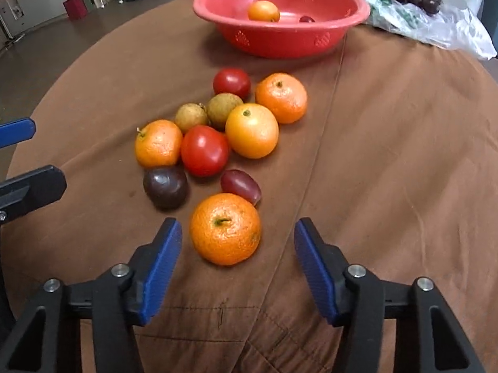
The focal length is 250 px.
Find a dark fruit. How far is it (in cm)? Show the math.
Position in the image: (164, 185)
Opposite edges: (163, 167), (168, 209)
Apparent size = √((168 − 163)² + (209 − 167)²) = 42 px
Actual size ≈ 2.7 cm
Distance from the camera = focal length × actual size ÷ apparent size = 250 × 2.7 ÷ 42 = 16.1 cm
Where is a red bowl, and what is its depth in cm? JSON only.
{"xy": [335, 8], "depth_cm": 25.2}
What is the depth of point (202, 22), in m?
0.320
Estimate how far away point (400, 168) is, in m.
0.153
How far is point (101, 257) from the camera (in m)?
0.142
